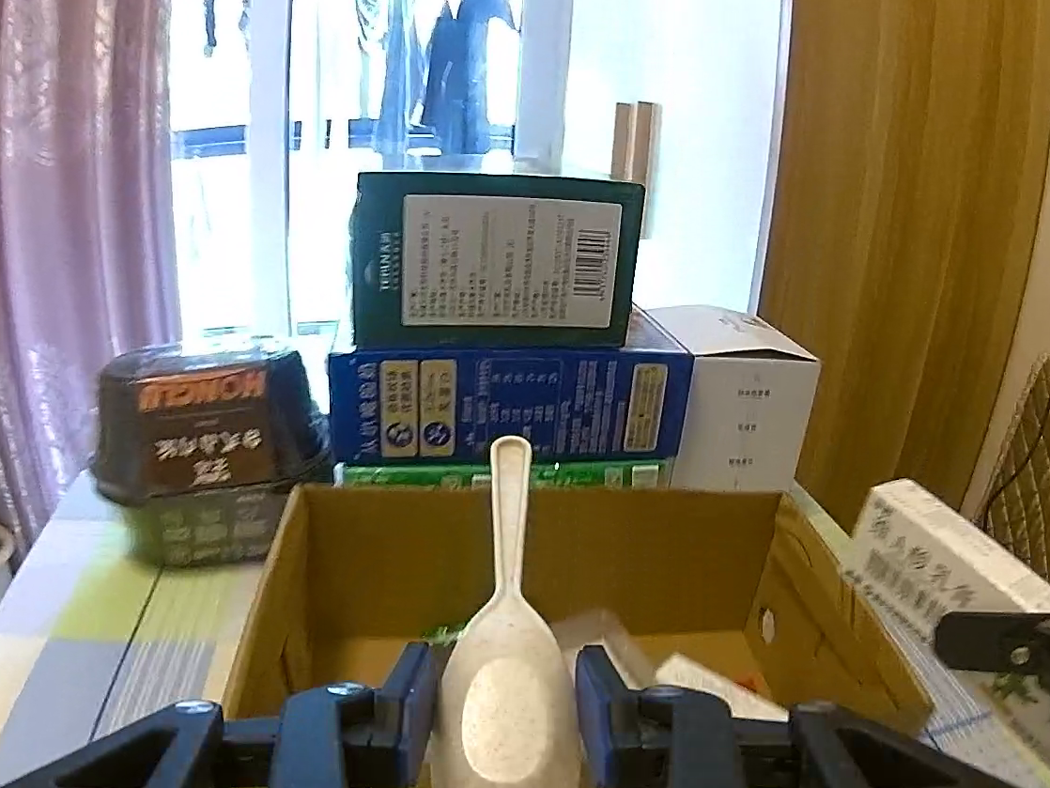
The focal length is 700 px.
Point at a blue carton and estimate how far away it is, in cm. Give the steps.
Location: (400, 406)
Endpoints: (330, 389), (691, 383)
Size in the image = sqrt((691 - 330)**2 + (389 - 383)**2) = 361 px
Physical size ~ 27.7 cm
Distance from the camera = focal length * physical size / size in the image = 700 * 27.7 / 361 = 53.7 cm
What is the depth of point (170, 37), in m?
1.061
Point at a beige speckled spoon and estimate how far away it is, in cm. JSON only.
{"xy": [504, 749], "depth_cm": 13.5}
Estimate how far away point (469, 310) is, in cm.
48.2
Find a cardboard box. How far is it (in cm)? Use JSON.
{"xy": [723, 579], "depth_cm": 49.6}
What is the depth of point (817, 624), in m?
0.411
